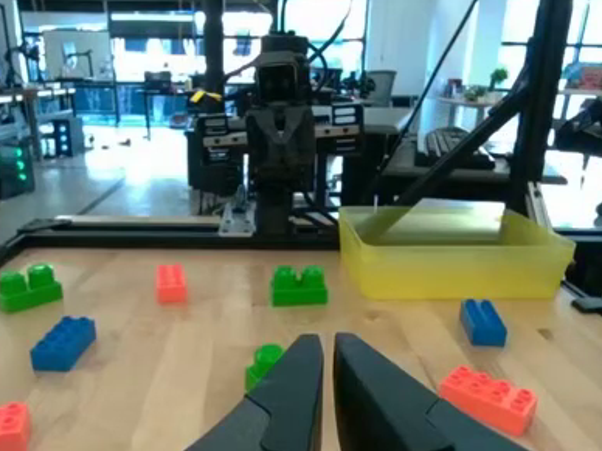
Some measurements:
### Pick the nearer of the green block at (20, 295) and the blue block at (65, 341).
blue block

